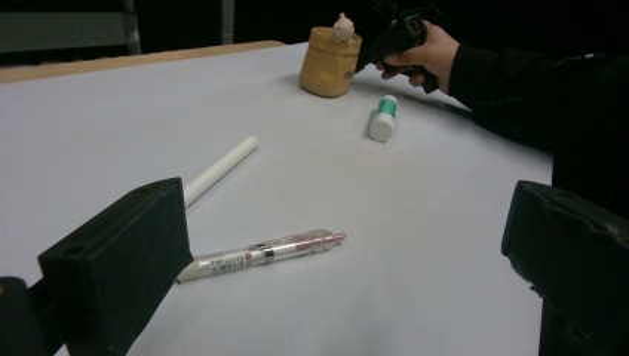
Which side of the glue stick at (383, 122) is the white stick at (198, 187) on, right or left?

Left.

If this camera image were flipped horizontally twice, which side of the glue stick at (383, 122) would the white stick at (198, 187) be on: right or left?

Left.

